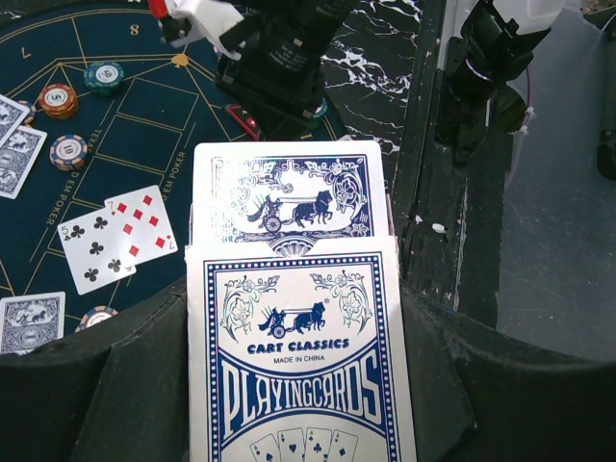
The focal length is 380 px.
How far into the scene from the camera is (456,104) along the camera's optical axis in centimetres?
54.7

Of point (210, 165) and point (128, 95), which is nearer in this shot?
point (210, 165)

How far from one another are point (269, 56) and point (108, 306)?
0.298 meters

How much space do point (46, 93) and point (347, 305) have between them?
51.2 centimetres

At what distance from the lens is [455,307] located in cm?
45.5

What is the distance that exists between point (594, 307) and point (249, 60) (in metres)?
0.513

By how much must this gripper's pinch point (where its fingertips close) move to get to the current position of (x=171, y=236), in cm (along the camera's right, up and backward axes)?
(-14.8, 1.6, -28.7)

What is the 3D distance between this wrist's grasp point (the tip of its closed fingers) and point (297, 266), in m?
0.035

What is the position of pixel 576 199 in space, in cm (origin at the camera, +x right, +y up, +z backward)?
(39.2, 4.9, -53.0)

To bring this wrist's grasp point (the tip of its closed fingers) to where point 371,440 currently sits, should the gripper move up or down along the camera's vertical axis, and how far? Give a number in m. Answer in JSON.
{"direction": "down", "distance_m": 0.029}

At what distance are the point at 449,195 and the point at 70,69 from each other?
0.530 meters

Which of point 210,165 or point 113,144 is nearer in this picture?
point 210,165

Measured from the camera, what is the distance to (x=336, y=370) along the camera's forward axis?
10.9cm

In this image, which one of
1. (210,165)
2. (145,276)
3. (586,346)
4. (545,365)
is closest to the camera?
(545,365)

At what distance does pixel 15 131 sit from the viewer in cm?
44.7

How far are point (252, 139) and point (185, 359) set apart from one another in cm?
44.8

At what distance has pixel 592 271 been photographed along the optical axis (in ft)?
1.629

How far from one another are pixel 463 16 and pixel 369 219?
0.661 m

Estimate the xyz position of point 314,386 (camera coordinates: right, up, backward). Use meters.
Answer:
(0.004, -0.043, -0.107)

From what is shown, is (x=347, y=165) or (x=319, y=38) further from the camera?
(x=319, y=38)

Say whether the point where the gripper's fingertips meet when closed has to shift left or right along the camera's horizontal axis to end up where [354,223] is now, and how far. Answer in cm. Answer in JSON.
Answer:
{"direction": "right", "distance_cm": 1.9}

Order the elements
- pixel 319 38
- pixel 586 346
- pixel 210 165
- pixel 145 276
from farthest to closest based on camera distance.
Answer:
pixel 586 346, pixel 145 276, pixel 319 38, pixel 210 165

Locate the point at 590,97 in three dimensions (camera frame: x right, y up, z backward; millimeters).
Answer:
(465, 219, -597)

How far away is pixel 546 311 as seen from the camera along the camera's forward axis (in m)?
0.470

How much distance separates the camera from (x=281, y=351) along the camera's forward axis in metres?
0.109

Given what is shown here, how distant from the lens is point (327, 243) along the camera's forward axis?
4.62 inches

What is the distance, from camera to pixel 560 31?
2.095 feet
